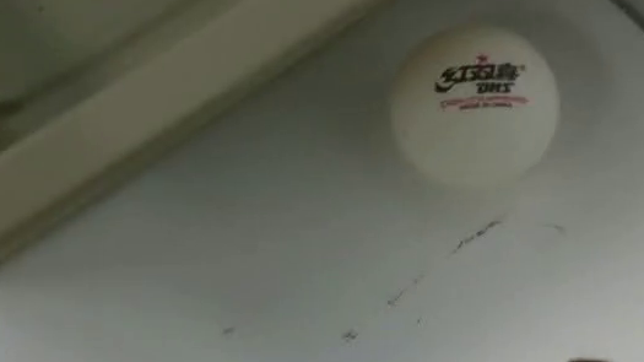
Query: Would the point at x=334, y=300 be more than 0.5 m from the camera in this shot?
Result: No
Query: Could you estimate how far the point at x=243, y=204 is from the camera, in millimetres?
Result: 286 mm
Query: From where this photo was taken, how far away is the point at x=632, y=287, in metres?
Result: 0.284 m
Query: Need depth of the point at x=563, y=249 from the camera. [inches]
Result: 11.3 in
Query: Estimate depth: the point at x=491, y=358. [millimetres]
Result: 274 mm
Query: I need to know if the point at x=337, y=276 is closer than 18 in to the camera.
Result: Yes
